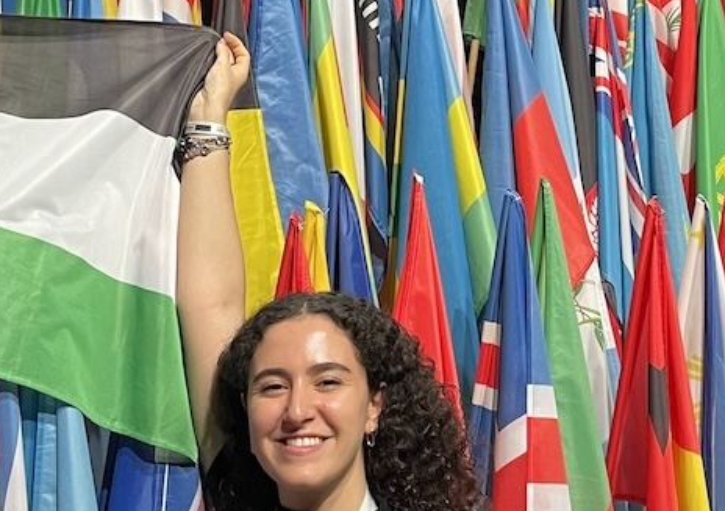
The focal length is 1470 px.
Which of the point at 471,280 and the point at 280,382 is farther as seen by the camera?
the point at 471,280

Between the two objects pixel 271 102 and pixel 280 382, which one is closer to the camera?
pixel 280 382

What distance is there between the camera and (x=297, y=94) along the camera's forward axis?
252 centimetres

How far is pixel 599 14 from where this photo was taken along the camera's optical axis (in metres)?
3.08

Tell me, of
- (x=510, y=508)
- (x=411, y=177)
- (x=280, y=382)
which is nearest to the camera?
(x=280, y=382)

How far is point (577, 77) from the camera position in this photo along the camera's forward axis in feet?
9.78

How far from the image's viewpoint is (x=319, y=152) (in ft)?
8.19

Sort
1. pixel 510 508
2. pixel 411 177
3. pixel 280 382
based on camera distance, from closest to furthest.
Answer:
pixel 280 382 → pixel 510 508 → pixel 411 177

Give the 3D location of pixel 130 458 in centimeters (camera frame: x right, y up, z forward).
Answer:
(-33, -29, 209)

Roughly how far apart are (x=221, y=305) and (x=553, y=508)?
1.90ft

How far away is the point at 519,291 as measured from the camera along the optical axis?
2284 millimetres

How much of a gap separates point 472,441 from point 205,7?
1392 mm

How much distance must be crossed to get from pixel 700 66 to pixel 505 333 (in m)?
1.08

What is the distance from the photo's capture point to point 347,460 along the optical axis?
1804 millimetres

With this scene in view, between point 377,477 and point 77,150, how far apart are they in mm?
621

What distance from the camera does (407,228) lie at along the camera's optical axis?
2.54 meters

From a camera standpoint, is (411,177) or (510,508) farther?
(411,177)

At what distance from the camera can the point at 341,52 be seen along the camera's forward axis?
110 inches

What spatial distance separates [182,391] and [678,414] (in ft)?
2.71

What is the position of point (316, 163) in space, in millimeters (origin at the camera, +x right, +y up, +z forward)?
(-78, 154, 2475)

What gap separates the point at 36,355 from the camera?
6.45ft

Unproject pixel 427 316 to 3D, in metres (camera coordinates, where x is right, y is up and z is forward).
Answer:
(0.10, -0.10, 2.34)

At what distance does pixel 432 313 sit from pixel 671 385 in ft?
1.30
